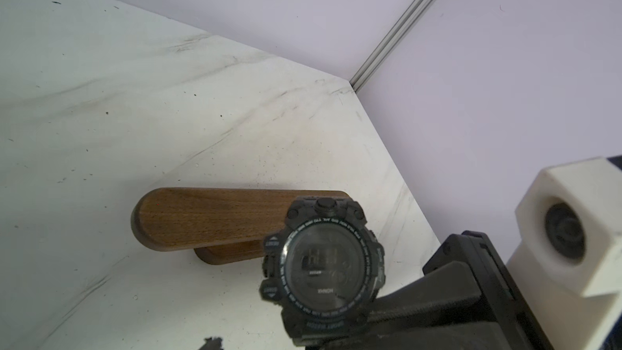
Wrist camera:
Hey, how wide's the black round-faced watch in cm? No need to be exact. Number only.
5
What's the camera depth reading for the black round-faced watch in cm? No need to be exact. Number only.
12
